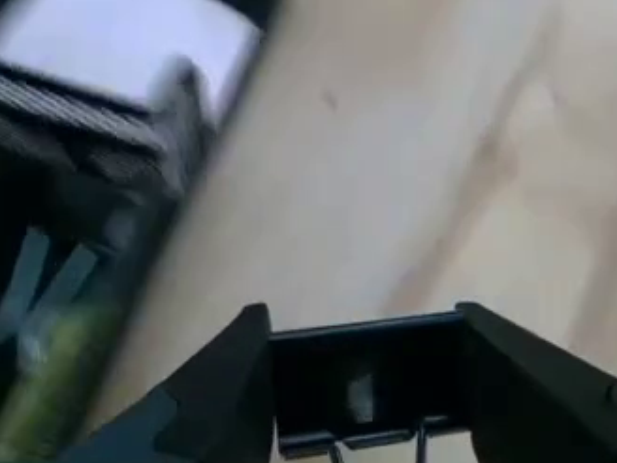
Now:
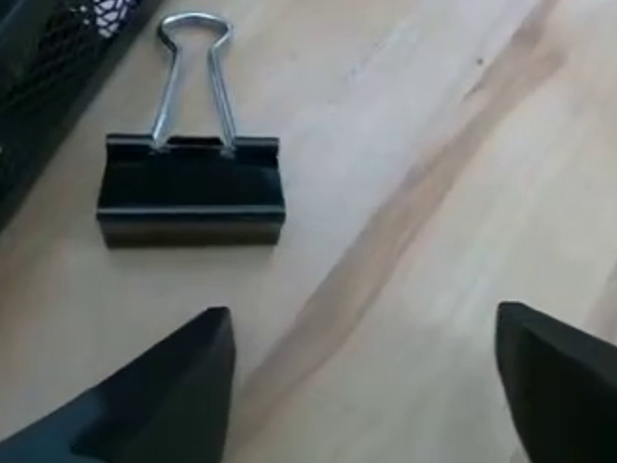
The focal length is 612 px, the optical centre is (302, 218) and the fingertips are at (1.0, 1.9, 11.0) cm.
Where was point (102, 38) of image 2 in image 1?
[174, 200]
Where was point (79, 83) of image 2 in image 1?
[157, 242]
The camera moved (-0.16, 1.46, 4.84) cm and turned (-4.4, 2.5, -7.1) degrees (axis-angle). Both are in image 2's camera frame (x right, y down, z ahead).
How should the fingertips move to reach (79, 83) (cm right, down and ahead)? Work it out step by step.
Match in image 1: (157, 242)
Lens distortion: small
Corrected for the turn = (157, 242) rotated by (4.4, -2.5, 7.1) degrees = (129, 175)
Shift in y = 175 - 83 = 92 px
Pixels from centre = 175 - 218 = -43 px
Depth = (focal length * move down - pixels from centre * move ahead) / shift = (612 * 1.46 - (-43) * 4.84) / 92 = (893.52 - (-208.12)) / 92 = 1101.64 / 92 = 12.0 cm
Right of the camera = (x - centre x) * depth / focal length = (79 - 302) * 12.0 / 612 = -4.4 cm
Down from the camera = (y - centre y) * depth / focal length = (83 - 218) * 12.0 / 612 = -2.6 cm
From the fingertips = (right, down, depth) - fingertips = (-4.4, -2.6, 12.0) - (1.0, 1.9, 11.0) = (-5.4, -4.5, 1.0) cm
Between the fingers? no
